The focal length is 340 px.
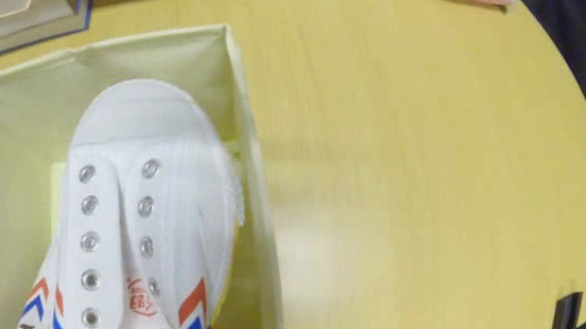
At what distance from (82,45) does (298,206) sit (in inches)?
11.00

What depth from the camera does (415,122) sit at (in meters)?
0.286

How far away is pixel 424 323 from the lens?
8.88 inches

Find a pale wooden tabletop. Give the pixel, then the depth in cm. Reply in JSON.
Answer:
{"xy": [409, 153], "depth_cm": 27.4}

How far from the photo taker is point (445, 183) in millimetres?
268

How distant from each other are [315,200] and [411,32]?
242 mm

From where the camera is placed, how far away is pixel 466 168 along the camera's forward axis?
277mm

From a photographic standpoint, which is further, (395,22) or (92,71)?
(395,22)

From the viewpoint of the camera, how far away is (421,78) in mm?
307

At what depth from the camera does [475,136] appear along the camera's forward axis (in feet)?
0.955

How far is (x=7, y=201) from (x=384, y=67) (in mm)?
331

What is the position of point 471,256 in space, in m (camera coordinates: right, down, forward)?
(0.157, 0.080, 0.250)

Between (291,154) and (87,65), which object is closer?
(87,65)

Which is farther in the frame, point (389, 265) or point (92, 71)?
point (389, 265)

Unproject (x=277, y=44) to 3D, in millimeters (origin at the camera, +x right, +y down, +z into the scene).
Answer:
(-8, -128, 300)

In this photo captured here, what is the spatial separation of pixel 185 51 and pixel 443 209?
0.229 metres

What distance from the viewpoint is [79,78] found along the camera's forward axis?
151 millimetres

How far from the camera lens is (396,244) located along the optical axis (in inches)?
9.64
